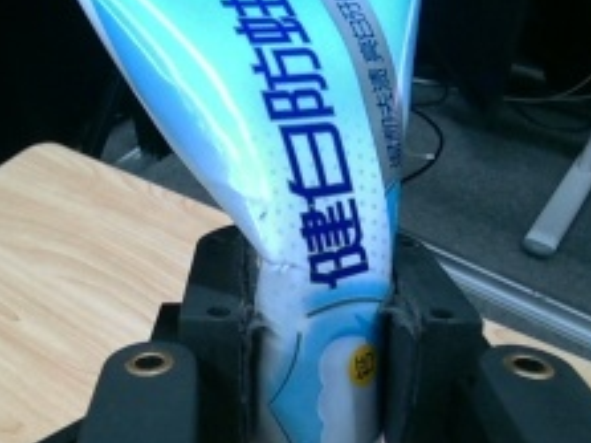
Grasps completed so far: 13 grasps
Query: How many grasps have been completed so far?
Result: 13 grasps
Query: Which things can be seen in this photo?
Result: A toothpaste tube, black gripper jaws, a wooden tabletop, a grey floor, some cables and a metal leg are in view.
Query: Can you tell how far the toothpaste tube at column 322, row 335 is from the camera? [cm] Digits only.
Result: 8.3
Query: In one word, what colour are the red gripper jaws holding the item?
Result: Black
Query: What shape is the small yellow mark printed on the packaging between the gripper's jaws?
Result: The small yellow mark is round.
